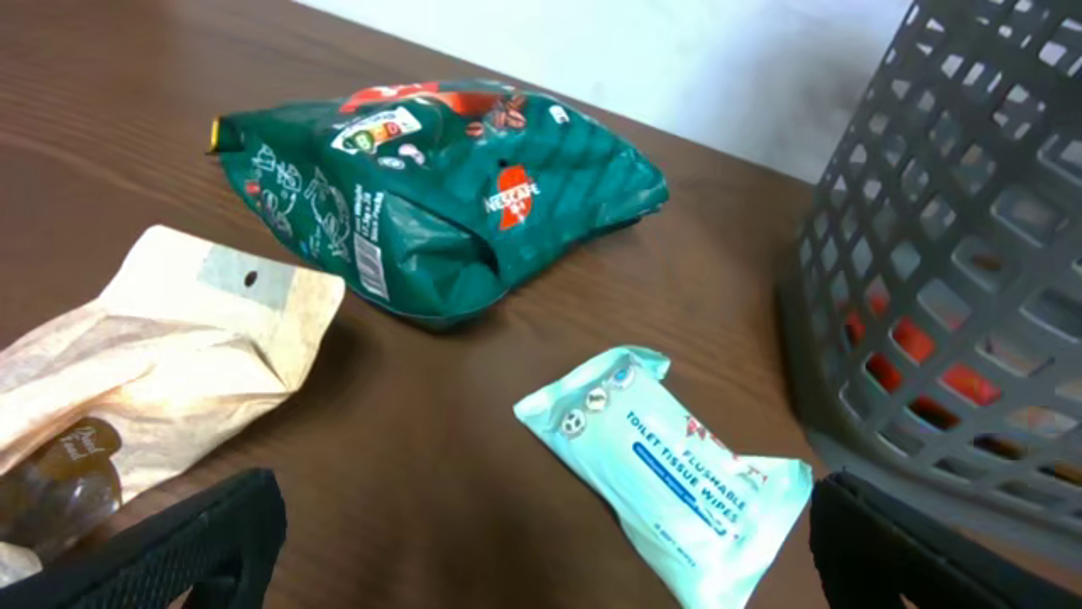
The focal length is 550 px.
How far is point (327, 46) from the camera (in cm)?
53.0
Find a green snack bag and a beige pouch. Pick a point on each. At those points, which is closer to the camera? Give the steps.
Green snack bag: pixel (450, 186), depth: about 29.4 cm
Beige pouch: pixel (153, 373), depth: about 19.2 cm
Comparison: 19.2 < 29.4
Closer to the camera: beige pouch
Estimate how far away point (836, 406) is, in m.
0.284
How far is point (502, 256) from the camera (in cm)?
30.7
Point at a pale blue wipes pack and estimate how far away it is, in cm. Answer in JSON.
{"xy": [666, 474], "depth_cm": 22.6}
